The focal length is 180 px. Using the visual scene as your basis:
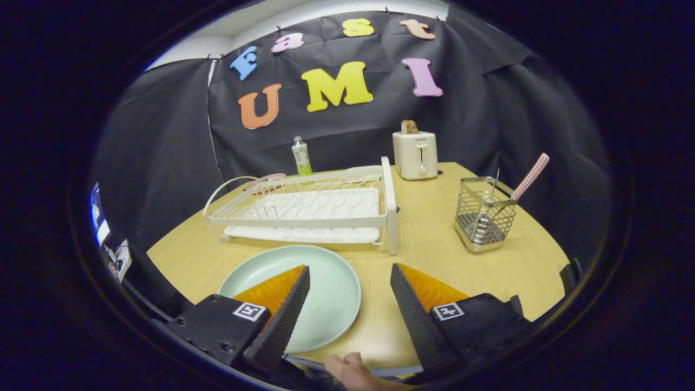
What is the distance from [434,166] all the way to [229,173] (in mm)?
1161

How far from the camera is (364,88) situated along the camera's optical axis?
71.4 cm

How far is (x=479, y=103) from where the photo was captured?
612 millimetres

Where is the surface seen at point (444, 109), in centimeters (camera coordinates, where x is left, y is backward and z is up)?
(-47.3, -69.0, 53.4)

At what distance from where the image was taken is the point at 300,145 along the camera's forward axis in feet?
2.041

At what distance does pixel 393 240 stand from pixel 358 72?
3.078 ft

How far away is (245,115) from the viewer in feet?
2.594

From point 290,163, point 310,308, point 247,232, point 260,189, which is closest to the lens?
point 310,308

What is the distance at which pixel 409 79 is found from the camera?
25.49 inches

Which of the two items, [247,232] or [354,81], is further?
[354,81]

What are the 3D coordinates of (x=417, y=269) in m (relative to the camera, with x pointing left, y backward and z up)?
(-0.090, -0.211, -0.109)

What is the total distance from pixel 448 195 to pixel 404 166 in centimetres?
19.1

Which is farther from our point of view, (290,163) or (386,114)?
(290,163)

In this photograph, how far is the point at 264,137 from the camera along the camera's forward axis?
2.799ft

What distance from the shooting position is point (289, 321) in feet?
0.248

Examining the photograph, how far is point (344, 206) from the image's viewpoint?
0.421m

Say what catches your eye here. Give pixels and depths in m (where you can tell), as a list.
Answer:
- white wire dish rack (304, 208)
- white toaster (416, 153): 0.499 m
- spoon (526, 179)
- pale green plate (326, 282): 0.205 m
- wire mesh basket (484, 216)
- small bottle (301, 156): 0.637 m

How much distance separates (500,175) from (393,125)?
27.14 inches
